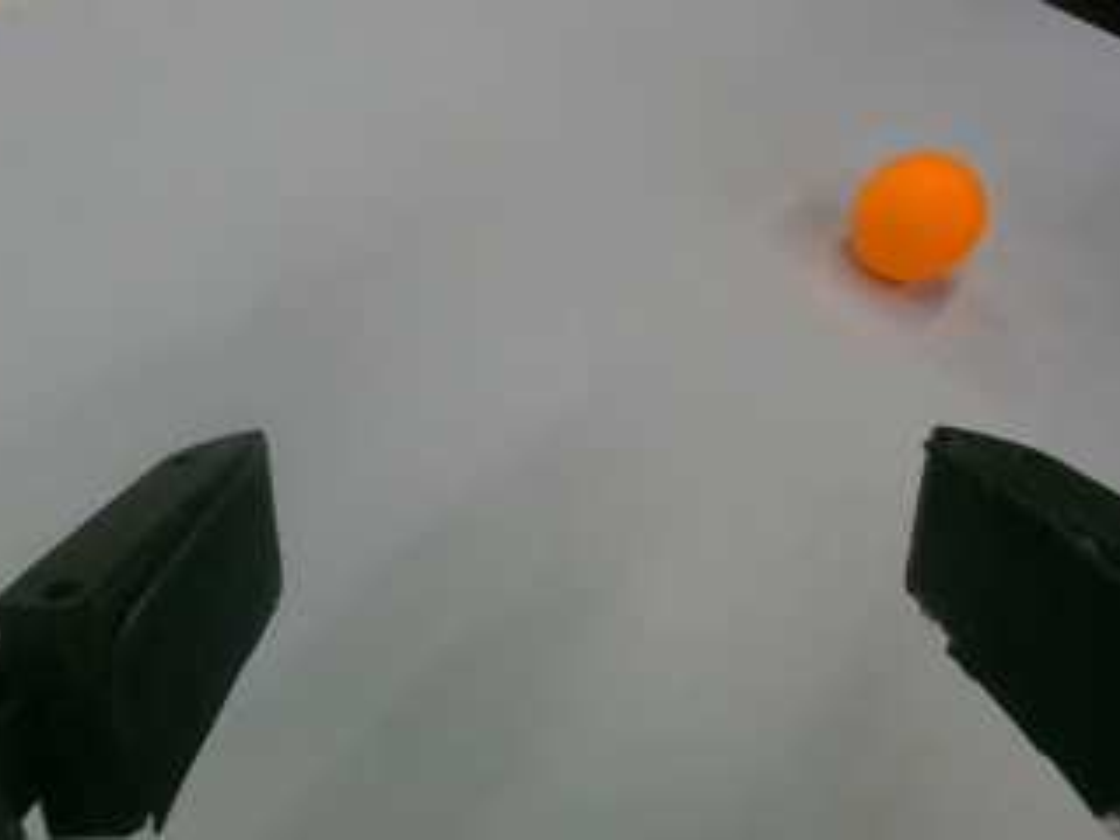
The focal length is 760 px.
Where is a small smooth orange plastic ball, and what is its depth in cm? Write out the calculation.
Location: (918, 215)
Endpoints: (917, 152), (917, 281)
Size in the image = 281 − 152 = 129 px
Real size ≈ 3.9 cm
Depth = focal length × real size ÷ size in the image = 760 × 3.9 ÷ 129 = 23.0 cm
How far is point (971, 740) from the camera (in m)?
0.17
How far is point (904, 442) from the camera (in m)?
0.22
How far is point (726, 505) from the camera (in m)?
0.20
